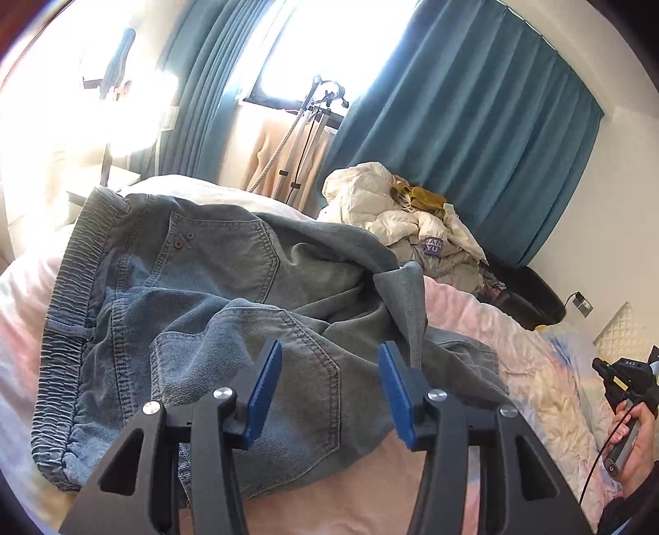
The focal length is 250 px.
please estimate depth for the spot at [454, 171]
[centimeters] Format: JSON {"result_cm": 129}
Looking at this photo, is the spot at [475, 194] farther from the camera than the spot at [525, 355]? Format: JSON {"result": true}
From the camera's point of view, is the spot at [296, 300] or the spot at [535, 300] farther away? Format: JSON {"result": "spot at [535, 300]"}
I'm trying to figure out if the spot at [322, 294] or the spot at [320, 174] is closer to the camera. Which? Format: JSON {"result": "spot at [322, 294]"}
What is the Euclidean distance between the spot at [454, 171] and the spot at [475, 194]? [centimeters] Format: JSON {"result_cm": 23}
